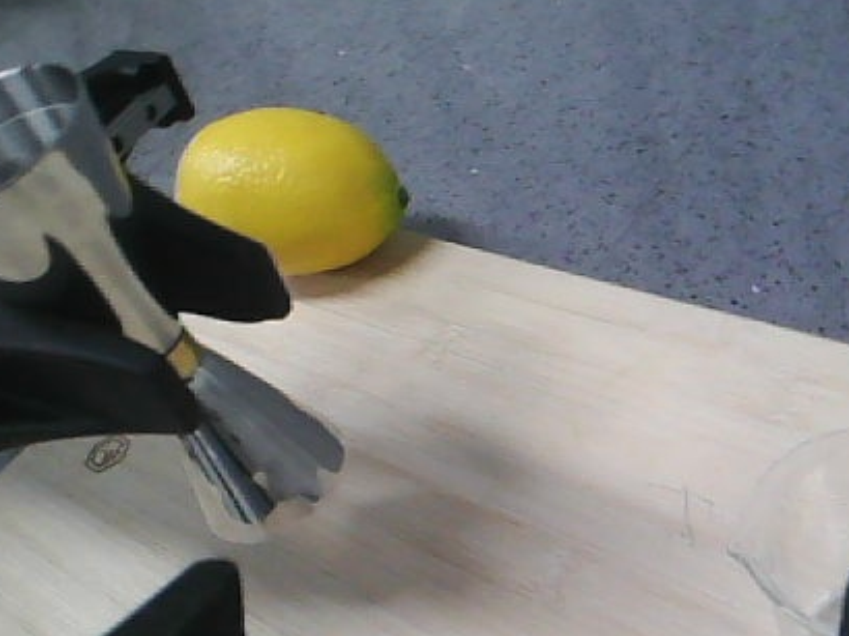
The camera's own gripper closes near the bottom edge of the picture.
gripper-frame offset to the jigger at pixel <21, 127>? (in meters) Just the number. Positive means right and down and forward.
-0.107, -0.041, 0.112

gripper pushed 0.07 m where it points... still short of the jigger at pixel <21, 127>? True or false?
true

